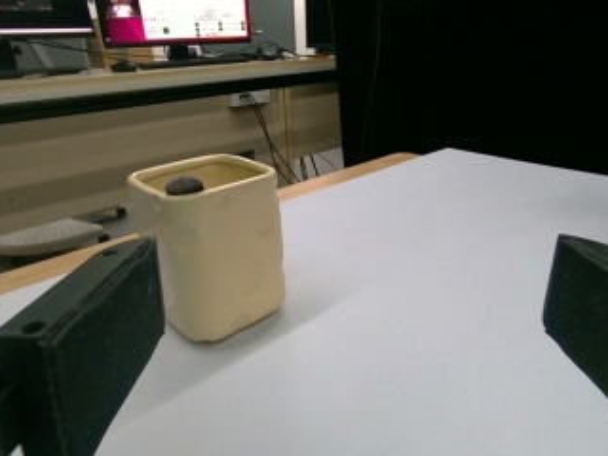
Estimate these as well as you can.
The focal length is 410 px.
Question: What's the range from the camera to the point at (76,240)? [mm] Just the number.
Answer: 1779

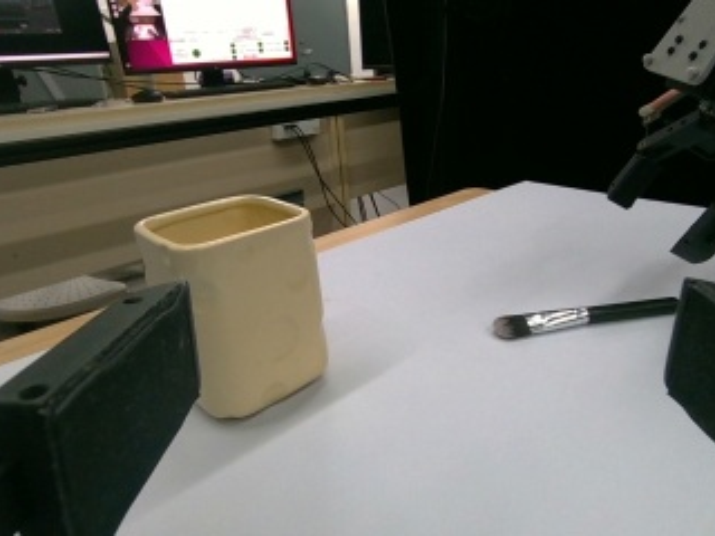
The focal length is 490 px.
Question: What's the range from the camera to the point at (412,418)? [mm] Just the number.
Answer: 272

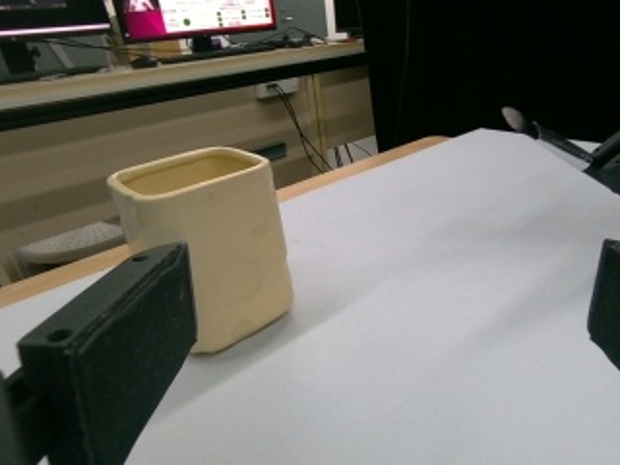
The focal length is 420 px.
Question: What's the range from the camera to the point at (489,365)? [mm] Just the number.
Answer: 228

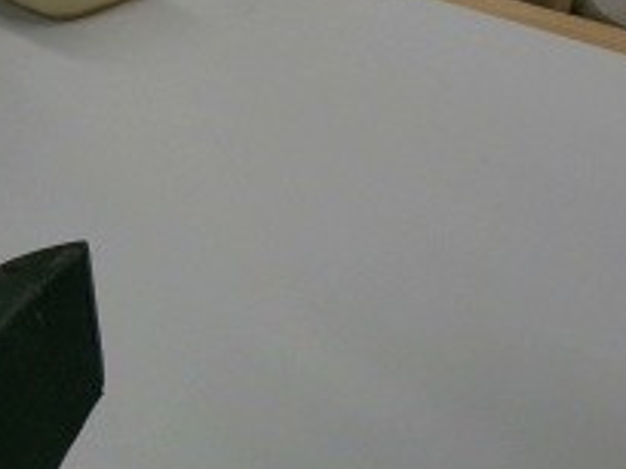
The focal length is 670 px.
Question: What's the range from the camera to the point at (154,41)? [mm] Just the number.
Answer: 380

